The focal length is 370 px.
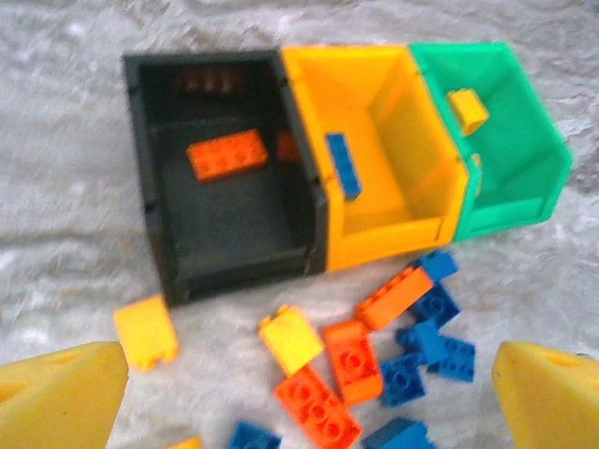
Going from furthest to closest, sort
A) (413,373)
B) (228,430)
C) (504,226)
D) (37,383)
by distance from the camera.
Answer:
1. (504,226)
2. (413,373)
3. (228,430)
4. (37,383)

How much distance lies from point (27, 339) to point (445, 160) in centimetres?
34.0

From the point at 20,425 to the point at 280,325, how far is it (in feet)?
0.688

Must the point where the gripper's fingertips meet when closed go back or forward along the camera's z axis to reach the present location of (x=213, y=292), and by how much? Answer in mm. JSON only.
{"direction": "forward", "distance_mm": 169}

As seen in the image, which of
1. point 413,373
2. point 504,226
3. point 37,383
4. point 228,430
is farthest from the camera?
point 504,226

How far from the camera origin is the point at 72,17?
0.355m

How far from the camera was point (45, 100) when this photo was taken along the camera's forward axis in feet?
1.044

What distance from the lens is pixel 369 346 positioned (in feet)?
0.928

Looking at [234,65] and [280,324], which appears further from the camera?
[234,65]

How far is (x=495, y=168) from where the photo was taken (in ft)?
1.315

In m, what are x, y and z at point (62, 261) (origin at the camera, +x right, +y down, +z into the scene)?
(-0.183, 0.028, 0.276)

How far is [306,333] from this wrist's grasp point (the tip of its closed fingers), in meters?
0.179

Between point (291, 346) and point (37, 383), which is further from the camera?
point (291, 346)

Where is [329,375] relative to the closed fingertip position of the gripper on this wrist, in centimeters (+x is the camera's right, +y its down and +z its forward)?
(1.9, 8.3, 19.5)

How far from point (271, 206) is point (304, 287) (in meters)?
0.078

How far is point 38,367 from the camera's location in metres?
0.075

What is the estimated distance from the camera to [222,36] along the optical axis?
0.390 metres

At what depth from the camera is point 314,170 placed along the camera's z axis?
262mm

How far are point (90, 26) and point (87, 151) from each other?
141mm

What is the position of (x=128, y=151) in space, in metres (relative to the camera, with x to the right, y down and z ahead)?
(-0.153, -0.065, 0.320)

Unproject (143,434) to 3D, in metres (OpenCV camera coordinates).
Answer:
(-0.110, 0.143, 0.249)

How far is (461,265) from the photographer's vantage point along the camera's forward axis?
13.99 inches

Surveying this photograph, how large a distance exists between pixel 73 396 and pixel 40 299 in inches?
9.39

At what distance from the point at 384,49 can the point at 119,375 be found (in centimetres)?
32.7

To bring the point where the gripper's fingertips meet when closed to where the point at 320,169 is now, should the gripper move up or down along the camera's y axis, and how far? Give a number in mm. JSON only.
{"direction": "up", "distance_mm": 75}

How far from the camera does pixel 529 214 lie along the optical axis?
1.149 ft

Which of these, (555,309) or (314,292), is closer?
(314,292)
